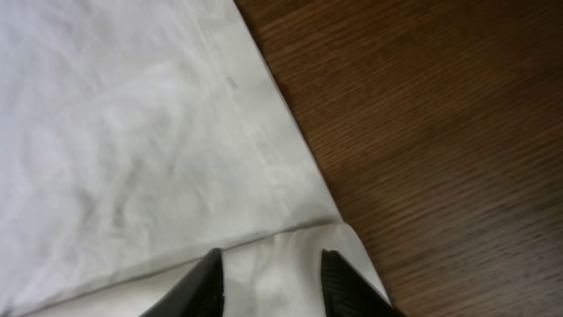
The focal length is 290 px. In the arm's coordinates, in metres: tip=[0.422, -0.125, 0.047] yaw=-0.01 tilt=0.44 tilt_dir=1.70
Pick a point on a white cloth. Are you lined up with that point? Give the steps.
White cloth: pixel (159, 171)
Going straight down, the gripper lands at: (286, 224)
Offset right in the image: about -0.071 m
Offset up in the image: about 0.027 m
Image right, in the arm's axes = (cos(yaw), sin(yaw)) = (cos(-0.01), sin(-0.01)) = (1.000, -0.010)
Image up, in the arm's axes = (-sin(yaw), cos(yaw)) = (0.010, 1.000)
Move = offset right * image right + offset up * image up = -0.071 * (1.000, -0.010) + 0.027 * (0.010, 1.000) = (-0.071, 0.028) m
Target = tip + move = (0.422, -0.125) + (-0.071, 0.028) = (0.351, -0.097) m
Length of the move = sqrt((-0.071)^2 + 0.028^2) = 0.076 m
Lined up (within 0.02 m)? 0.076 >= 0.02, so no
